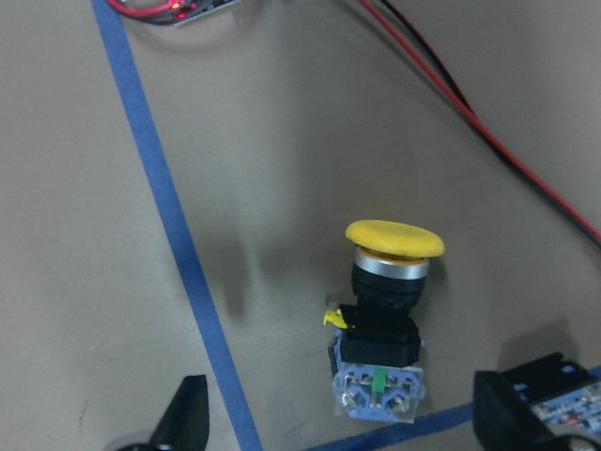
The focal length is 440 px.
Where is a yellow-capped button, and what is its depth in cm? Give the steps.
Pixel: (387, 237)
Edge pixels: (346, 229), (444, 248)
Apparent size = √((444 - 346)² + (248 - 229)²) = 100 px
Actual size ≈ 3.8 cm
Depth = focal length · actual size / apparent size = 440 · 3.8 / 100 = 16.7 cm
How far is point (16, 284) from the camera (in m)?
0.19
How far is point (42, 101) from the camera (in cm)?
18.3
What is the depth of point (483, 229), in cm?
19.6
